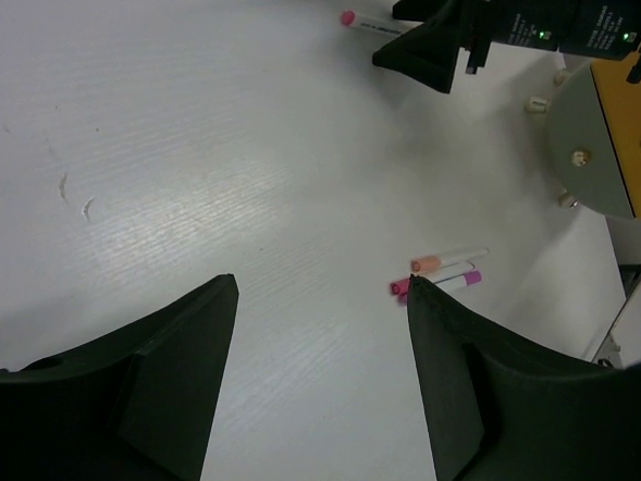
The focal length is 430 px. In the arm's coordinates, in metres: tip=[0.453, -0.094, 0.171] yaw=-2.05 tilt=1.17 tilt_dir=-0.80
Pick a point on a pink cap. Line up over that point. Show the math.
Pink cap: at (348, 16)
Going straight down, the gripper lands at: (179, 300)
Gap right in the image ~ 0.132 m
Gap up in the image ~ 0.257 m
Image right, in the arm's axes = (cos(yaw), sin(yaw)) = (cos(-2.05), sin(-2.05)) = (-0.461, -0.887)
Image up, in the arm's axes = (-sin(yaw), cos(yaw)) = (0.887, -0.461)
Move = gap right * image right + gap up * image up = 0.132 * (-0.461, -0.887) + 0.257 * (0.887, -0.461) = (0.167, -0.236) m
Goal = tip + move = (0.453, -0.094) + (0.167, -0.236) = (0.620, -0.330) m
Distance to move = sqrt(0.167**2 + (-0.236)**2) = 0.289 m
Lined up already (within 0.02 m)? 0.289 >= 0.02, so no
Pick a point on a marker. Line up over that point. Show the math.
Marker: at (431, 263)
Going straight down, the gripper lands at: (179, 300)
Gap right in the image ~ 0.247 m
Gap up in the image ~ 0.038 m
Image right, in the arm's axes = (cos(yaw), sin(yaw)) = (cos(-2.05), sin(-2.05)) = (-0.461, -0.887)
Image up, in the arm's axes = (-sin(yaw), cos(yaw)) = (0.887, -0.461)
Move = gap right * image right + gap up * image up = 0.247 * (-0.461, -0.887) + 0.038 * (0.887, -0.461) = (-0.080, -0.237) m
Goal = tip + move = (0.453, -0.094) + (-0.080, -0.237) = (0.373, -0.331) m
Distance to move = sqrt((-0.080)**2 + (-0.237)**2) = 0.250 m
Lined up already (within 0.02 m)? 0.250 >= 0.02, so no
